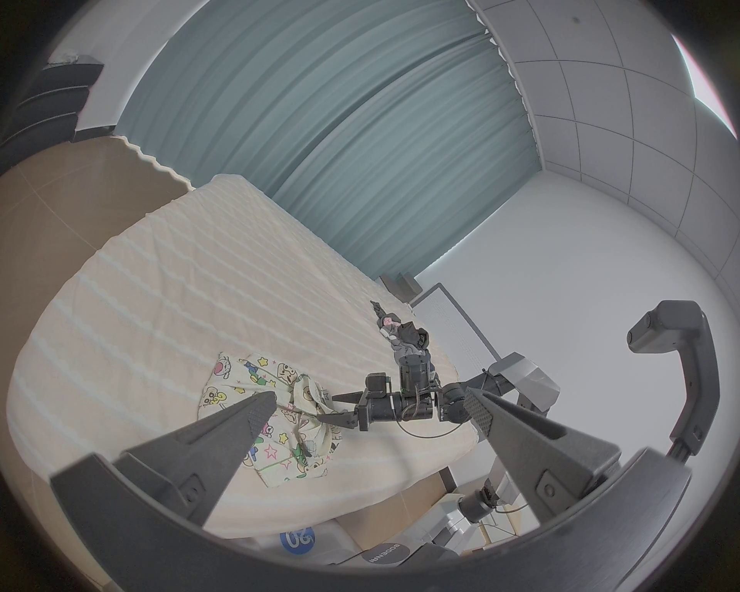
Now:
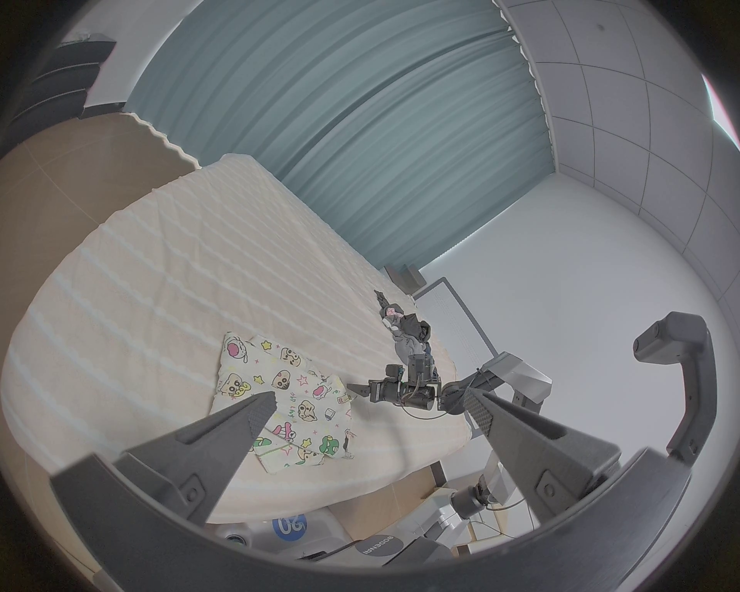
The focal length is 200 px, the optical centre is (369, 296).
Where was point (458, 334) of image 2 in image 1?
[457, 339]
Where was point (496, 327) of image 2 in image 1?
[495, 329]
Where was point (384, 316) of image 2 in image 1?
[381, 326]
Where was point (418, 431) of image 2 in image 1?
[418, 439]
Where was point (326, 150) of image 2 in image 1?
[315, 165]
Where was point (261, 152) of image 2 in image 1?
[252, 170]
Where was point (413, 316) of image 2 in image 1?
[410, 324]
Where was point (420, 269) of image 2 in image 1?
[415, 277]
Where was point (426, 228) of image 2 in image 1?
[419, 236]
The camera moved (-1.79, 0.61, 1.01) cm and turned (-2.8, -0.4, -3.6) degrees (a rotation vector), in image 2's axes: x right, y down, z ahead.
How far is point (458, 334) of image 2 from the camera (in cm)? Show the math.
Same point in image 1: (457, 339)
Lens distortion: small
With the camera's turn undone = (457, 339) rotated by (2.8, 0.4, 3.6) degrees = (455, 334)
Parallax in x = 455 - 458 = -3 px, too small to triangulate
Depth: about 169.4 cm
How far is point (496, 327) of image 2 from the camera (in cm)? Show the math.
Same point in image 1: (495, 329)
Lens distortion: too large to triangulate
Depth: about 153.0 cm
